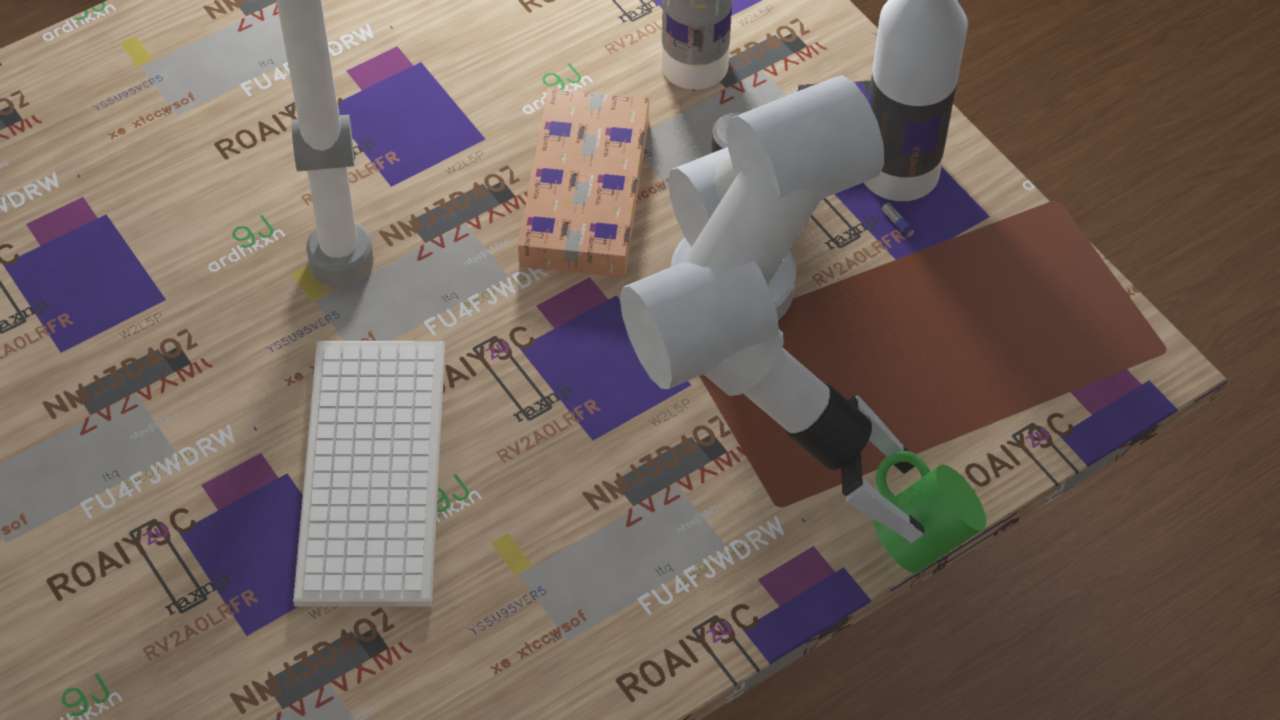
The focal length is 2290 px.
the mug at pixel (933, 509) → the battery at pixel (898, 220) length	0.4 meters
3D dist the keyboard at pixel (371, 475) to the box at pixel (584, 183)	0.4 meters
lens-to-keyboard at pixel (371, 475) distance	2.2 meters
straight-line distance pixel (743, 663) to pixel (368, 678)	0.4 meters
